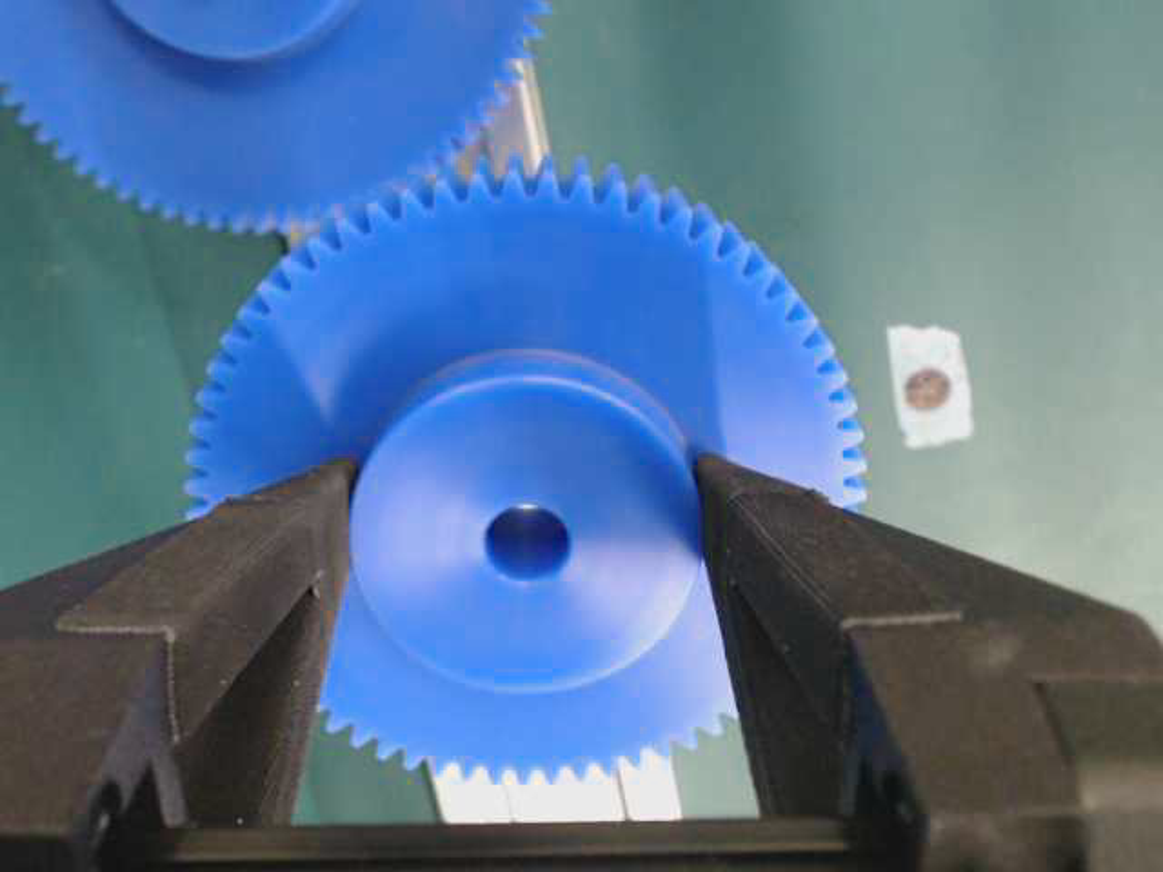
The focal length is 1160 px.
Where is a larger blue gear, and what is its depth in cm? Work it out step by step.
Position in the image: (527, 349)
Opposite edges: (370, 207), (704, 727)
Apparent size = sqrt((704 - 370)^2 + (727 - 207)^2) = 618 px
Physical size ≈ 9.2 cm
Distance from the camera = focal length * physical size / apparent size = 1160 * 9.2 / 618 = 17.3 cm
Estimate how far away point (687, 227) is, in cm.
16.2
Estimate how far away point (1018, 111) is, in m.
0.28
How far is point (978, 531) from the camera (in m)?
0.32
